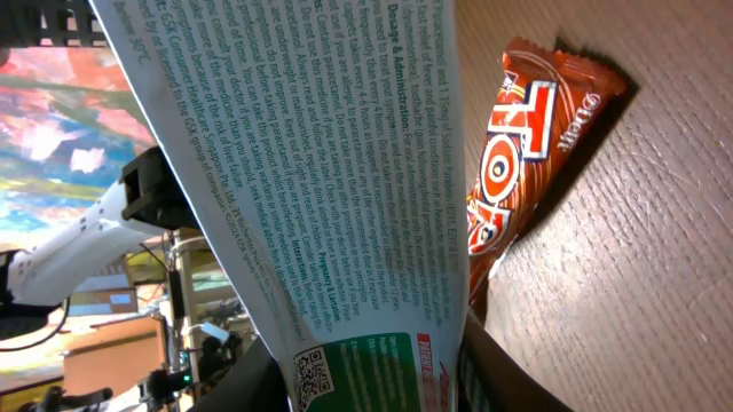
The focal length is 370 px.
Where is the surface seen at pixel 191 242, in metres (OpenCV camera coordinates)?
(-0.691, 0.152, 1.494)

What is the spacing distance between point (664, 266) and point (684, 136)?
0.05 meters

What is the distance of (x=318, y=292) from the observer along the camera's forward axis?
0.07 meters

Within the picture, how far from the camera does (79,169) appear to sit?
46.93 inches

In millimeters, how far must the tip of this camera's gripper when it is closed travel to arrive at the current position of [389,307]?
28

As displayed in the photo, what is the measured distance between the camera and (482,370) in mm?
62

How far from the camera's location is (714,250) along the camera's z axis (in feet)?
0.43

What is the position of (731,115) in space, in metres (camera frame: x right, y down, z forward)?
(0.124, -0.030, 0.125)

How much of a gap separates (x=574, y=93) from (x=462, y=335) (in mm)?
125

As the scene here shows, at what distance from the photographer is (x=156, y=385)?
120.5cm

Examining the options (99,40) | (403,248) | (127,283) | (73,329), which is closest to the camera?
(403,248)

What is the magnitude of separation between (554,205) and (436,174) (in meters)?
0.14

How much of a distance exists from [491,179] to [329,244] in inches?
5.38

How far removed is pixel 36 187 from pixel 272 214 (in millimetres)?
1551

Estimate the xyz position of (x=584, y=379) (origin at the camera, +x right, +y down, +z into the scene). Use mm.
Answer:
(104, 82, 173)

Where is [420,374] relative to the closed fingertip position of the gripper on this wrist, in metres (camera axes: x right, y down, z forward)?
(0.012, 0.000, -0.019)

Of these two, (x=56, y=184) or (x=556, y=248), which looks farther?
(x=56, y=184)

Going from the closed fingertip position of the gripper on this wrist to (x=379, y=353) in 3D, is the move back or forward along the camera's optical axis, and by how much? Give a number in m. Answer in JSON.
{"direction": "back", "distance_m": 0.021}

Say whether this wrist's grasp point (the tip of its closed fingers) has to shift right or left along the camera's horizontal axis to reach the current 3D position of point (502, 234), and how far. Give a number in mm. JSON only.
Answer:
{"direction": "right", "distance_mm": 69}

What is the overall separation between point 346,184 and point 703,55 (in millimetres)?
147

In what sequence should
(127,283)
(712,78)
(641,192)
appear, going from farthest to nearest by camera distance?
(127,283), (641,192), (712,78)

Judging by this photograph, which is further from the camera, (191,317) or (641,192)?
(191,317)

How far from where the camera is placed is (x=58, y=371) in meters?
3.41

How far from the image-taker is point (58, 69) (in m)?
0.88

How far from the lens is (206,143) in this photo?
5.9 centimetres

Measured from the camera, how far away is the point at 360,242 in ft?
0.22

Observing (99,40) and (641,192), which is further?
(99,40)
